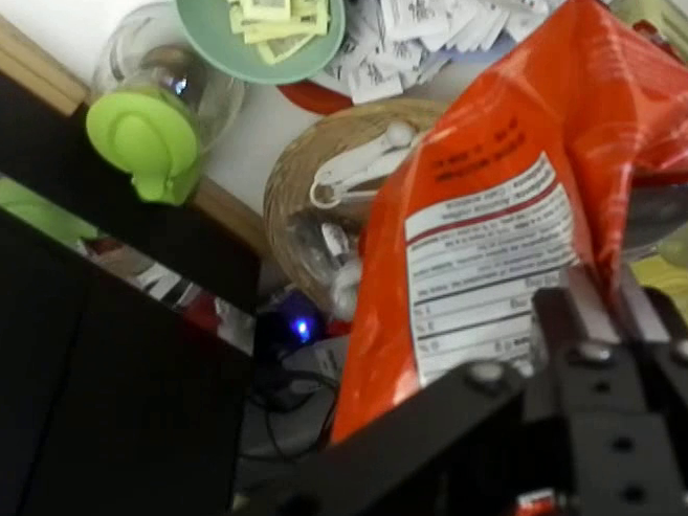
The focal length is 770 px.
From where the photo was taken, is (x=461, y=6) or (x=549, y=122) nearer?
(x=549, y=122)

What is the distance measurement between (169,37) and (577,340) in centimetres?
54.1

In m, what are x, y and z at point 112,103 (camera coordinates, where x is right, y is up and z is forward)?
(-0.169, 0.115, 0.598)

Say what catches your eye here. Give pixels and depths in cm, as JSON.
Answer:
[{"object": "green bowl", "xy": [208, 32], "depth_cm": 55.9}]

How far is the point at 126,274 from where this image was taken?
62.2cm

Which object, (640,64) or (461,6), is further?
(461,6)

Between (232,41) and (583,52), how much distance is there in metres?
0.425

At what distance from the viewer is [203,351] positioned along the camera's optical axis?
0.634m

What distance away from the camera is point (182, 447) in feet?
1.930

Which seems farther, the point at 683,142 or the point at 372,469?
the point at 683,142

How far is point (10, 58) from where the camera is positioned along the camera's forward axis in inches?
25.04

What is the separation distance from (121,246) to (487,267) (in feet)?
1.660

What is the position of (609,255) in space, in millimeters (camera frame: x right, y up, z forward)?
(55, 0, 152)

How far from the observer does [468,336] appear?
17.0 centimetres

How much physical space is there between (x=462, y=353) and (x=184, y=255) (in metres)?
0.537

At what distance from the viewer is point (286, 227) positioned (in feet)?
2.314

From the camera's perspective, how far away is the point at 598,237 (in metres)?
0.157

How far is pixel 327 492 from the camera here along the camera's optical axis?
3.80 inches
